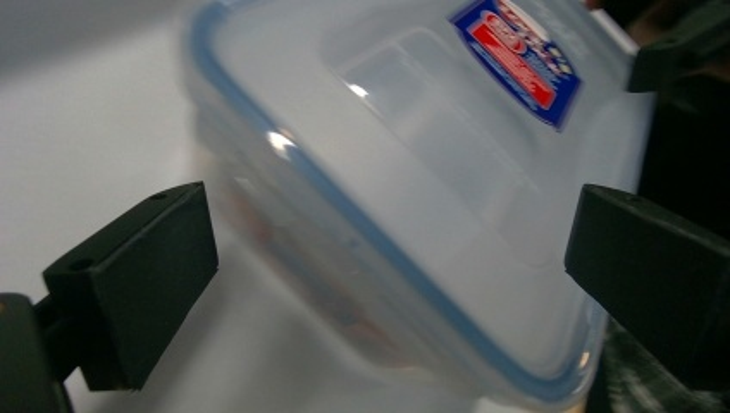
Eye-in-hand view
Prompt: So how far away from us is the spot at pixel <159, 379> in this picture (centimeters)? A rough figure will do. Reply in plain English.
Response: 10 cm or so.

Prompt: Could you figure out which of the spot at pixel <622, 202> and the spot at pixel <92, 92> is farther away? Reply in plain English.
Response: I'd go with the spot at pixel <92, 92>.

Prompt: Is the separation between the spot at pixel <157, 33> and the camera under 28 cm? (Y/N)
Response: Y.

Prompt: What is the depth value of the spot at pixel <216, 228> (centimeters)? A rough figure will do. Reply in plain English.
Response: Around 13 cm.

